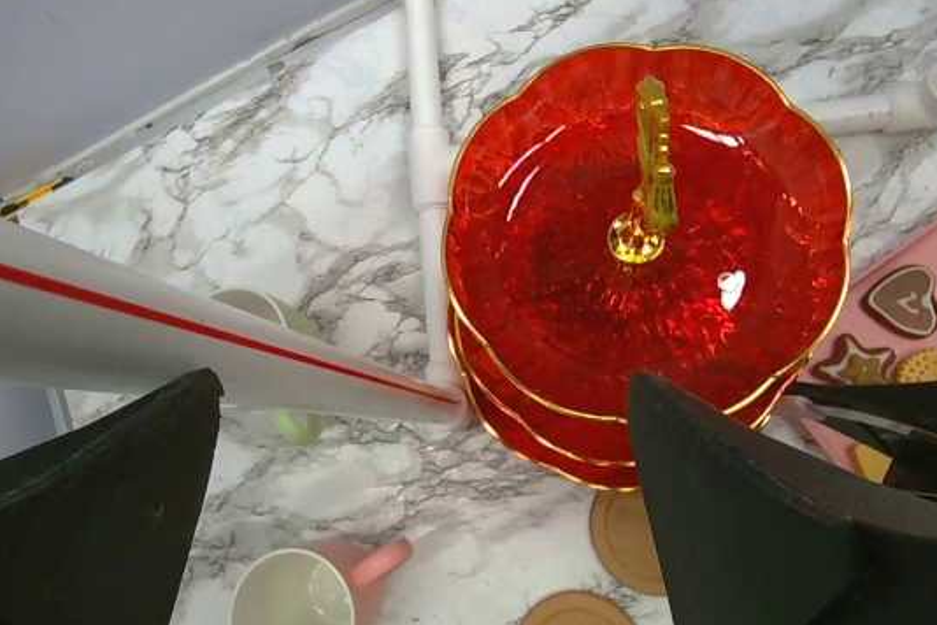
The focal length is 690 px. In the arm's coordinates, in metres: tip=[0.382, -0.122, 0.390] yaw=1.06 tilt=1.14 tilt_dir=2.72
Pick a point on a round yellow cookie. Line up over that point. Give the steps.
Round yellow cookie: at (929, 366)
Where the gripper would land: (537, 453)
Gap right in the picture ≈ 0.264 m
Gap up in the picture ≈ 0.053 m
Picture right, in the arm's axes = (cos(yaw), sin(yaw)) = (cos(1.06), sin(1.06)) = (0.489, 0.872)
Picture up, in the arm's axes = (-sin(yaw), cos(yaw)) = (-0.872, 0.489)
Move = gap right * picture right + gap up * picture up = 0.264 * (0.489, 0.872) + 0.053 * (-0.872, 0.489) = (0.083, 0.256) m
New position = tip + move = (0.382, -0.122) + (0.083, 0.256) = (0.465, 0.134) m
Distance to move = sqrt(0.083^2 + 0.256^2) = 0.269 m
Already lined up (within 0.02 m)? 0.269 >= 0.02, so no
